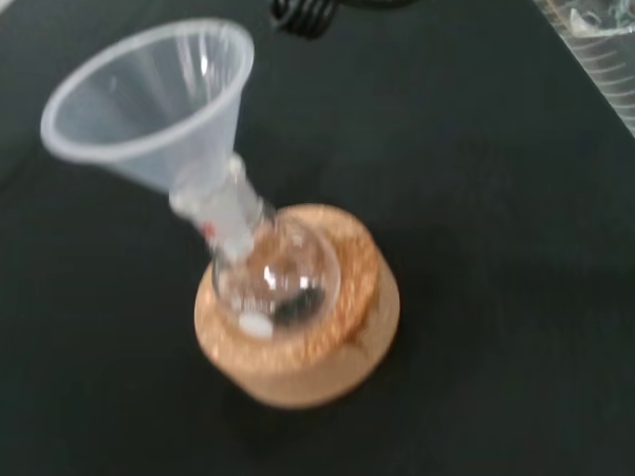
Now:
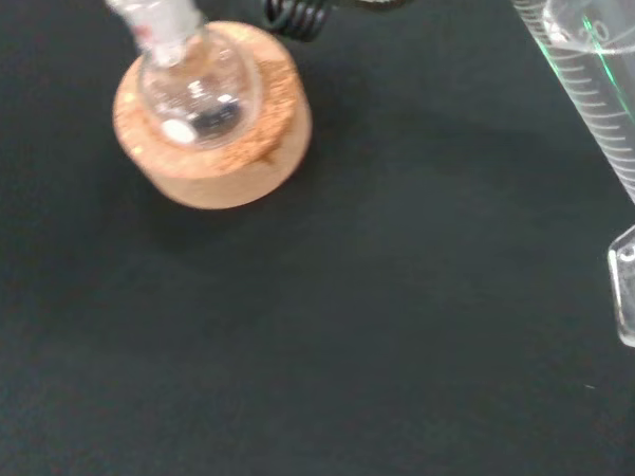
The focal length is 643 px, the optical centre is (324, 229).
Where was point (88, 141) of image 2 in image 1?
[171, 348]
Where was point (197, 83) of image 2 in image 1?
[270, 272]
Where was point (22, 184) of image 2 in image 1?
[107, 403]
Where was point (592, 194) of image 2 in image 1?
out of view
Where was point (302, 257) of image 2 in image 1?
[411, 455]
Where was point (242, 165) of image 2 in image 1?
[327, 352]
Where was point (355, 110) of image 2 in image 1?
[446, 275]
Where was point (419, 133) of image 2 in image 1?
[525, 290]
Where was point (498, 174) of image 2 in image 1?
[631, 325]
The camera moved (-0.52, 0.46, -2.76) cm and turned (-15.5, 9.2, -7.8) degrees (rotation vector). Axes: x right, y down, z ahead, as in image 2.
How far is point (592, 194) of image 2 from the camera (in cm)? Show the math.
In image 1: out of view, so can't triangulate
Estimated depth ≈ 26.3 cm
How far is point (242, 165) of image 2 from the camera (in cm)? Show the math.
In image 1: (327, 352)
Lens distortion: small
Corrected for the turn = (327, 352) rotated by (15.5, -9.2, 7.8) degrees = (218, 169)
Disparity in x = 218 − 242 = -24 px
Pixels from centre = 218 − 324 = -106 px
Depth = (focal length × move right − pixels from centre × move ahead) ÷ disparity = (643 × (-0.52) − (-106) × (-2.76)) ÷ (-24) = (-334.36 − 292.56) ÷ (-24) = -626.92 ÷ (-24) = 26.1 cm
